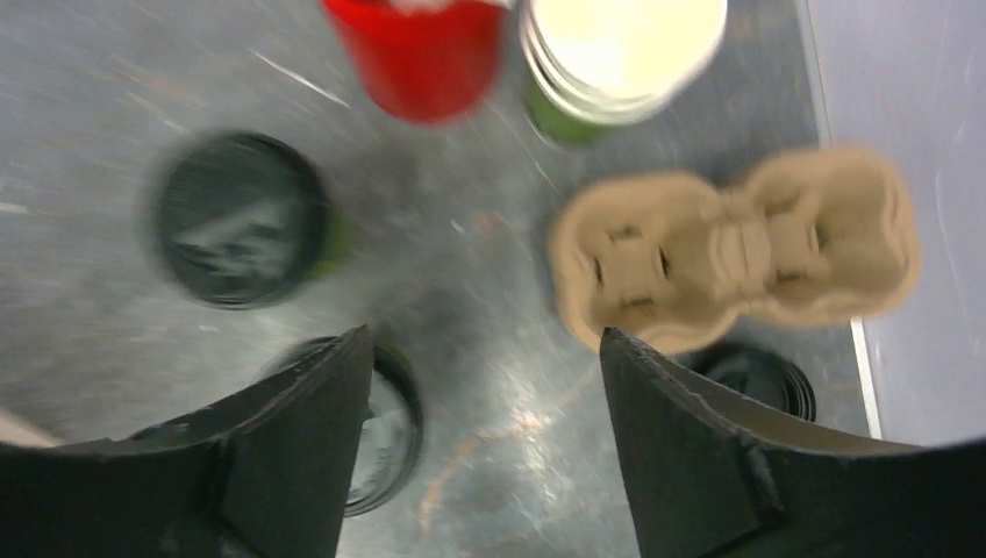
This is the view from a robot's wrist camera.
Input: What's the sideways correction so the jaws line up with the lid located at (241, 223)? A rough figure will do.
Output: 12cm to the left
Input: For the next grasp on the brown pulp cup carrier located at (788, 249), shift left or shift right?
Output: right
